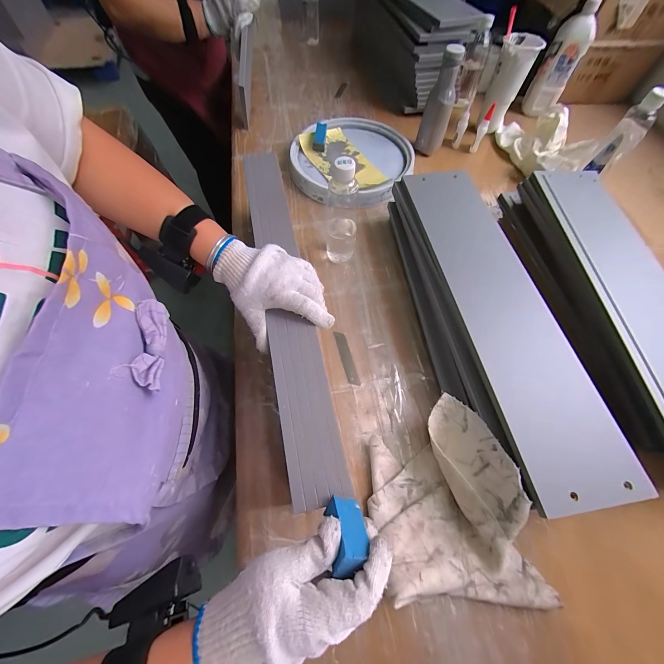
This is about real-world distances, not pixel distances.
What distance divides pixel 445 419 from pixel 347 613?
0.253 metres

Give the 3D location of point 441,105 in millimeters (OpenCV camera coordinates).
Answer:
(251, -519, 643)

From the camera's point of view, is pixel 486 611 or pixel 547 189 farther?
pixel 547 189

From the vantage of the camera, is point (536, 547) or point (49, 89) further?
point (536, 547)

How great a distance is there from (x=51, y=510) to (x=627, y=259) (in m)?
0.841

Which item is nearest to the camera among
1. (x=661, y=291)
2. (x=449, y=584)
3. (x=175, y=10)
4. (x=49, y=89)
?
(x=49, y=89)

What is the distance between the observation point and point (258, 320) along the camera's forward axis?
35.0cm

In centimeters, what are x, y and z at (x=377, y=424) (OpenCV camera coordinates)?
(6.9, 14.2, 42.9)

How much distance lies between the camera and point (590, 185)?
571 mm

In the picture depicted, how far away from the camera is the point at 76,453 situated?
0.165m

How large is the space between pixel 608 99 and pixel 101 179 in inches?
55.55

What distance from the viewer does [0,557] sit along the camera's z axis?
5.43 inches

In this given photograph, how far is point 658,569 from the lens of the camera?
1.197ft

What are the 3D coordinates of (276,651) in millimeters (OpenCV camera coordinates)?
(-37, 215, 189)

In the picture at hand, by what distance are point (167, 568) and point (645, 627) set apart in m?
0.553

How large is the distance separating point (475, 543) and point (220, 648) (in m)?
0.298

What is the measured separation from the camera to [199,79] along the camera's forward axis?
832mm

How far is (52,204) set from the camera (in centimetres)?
18.2

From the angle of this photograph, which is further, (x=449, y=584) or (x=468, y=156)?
(x=468, y=156)

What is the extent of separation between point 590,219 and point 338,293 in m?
0.538

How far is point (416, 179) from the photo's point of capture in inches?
21.84

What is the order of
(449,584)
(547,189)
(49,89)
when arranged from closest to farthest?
1. (49,89)
2. (449,584)
3. (547,189)

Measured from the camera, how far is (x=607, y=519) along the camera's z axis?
15.02 inches
